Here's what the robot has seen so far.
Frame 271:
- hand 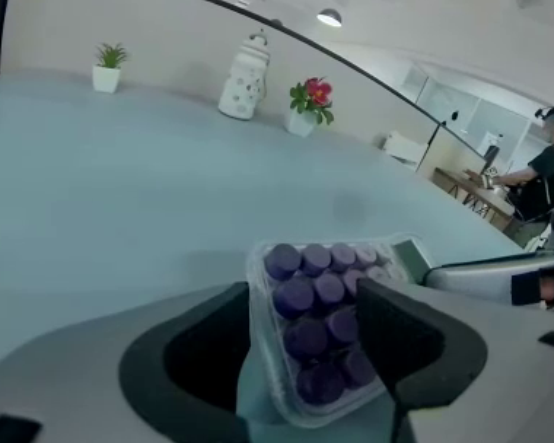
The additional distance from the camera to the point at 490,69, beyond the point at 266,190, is 152.3 centimeters.
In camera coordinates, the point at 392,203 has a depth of 36.7 centimeters.
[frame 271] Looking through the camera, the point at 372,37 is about 326.3 centimeters away.
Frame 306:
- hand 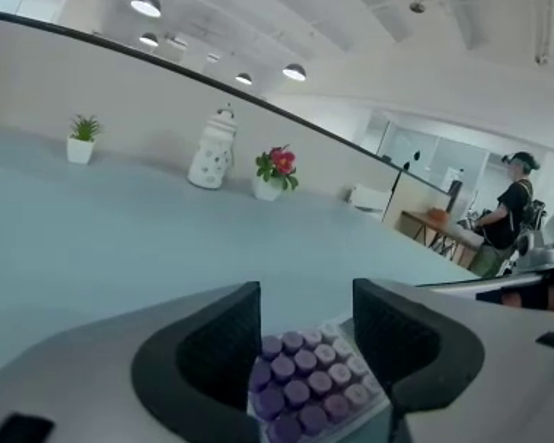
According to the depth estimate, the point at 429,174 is 404.3 centimeters from the camera.
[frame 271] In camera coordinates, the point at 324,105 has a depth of 42.7 centimeters.
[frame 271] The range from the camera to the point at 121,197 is 16.9 centimeters.
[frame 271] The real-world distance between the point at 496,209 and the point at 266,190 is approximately 151.2 centimeters.
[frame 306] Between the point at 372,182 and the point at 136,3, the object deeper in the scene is the point at 136,3.
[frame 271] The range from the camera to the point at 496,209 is 97.4 centimeters.
